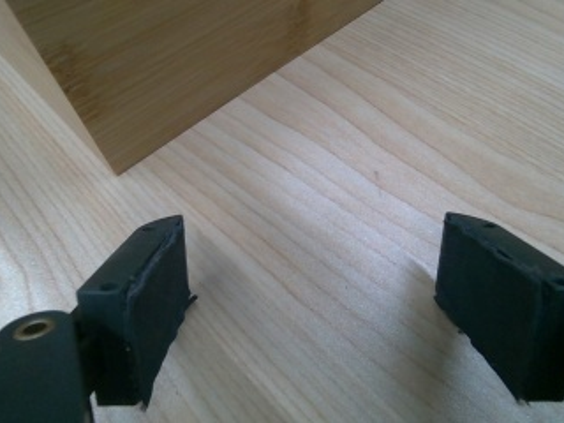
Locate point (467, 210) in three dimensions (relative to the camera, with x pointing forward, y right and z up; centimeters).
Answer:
(11.6, 5.7, 0.0)

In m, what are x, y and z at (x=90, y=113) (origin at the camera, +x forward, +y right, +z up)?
(0.101, -0.051, 0.026)

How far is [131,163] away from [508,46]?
0.504 ft

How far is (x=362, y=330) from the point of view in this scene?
98 mm

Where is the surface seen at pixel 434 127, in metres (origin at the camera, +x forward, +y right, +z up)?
(0.133, 0.053, 0.029)

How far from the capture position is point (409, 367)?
94 mm

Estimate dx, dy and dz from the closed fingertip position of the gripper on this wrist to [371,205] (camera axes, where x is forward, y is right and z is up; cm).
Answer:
(0.5, 1.9, 1.0)

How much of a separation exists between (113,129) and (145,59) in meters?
0.022

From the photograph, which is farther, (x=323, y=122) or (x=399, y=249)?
(x=323, y=122)

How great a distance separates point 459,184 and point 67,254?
12.0 centimetres

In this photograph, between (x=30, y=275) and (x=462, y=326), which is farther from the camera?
(x=30, y=275)

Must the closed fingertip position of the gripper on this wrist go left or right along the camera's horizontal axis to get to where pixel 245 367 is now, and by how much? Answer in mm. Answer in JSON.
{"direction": "left", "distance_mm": 17}

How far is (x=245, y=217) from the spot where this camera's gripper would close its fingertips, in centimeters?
2.0

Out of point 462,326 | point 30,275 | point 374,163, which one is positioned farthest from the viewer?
point 374,163

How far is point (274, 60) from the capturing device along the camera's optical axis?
14.3cm

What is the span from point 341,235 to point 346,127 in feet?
0.138

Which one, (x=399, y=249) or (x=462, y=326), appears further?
(x=399, y=249)

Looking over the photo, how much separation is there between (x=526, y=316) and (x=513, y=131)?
0.094m

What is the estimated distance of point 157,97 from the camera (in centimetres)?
11.4

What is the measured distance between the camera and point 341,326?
99mm

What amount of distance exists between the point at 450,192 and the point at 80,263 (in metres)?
0.112

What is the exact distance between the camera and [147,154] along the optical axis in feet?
0.413

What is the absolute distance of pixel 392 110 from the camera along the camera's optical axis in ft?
0.451

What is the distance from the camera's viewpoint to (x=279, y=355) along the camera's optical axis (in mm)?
95

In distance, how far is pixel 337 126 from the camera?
13.4cm

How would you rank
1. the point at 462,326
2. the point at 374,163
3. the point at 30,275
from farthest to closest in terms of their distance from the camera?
the point at 374,163 → the point at 30,275 → the point at 462,326

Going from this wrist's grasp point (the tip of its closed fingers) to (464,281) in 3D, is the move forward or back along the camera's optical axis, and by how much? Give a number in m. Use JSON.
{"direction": "back", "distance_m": 0.034}
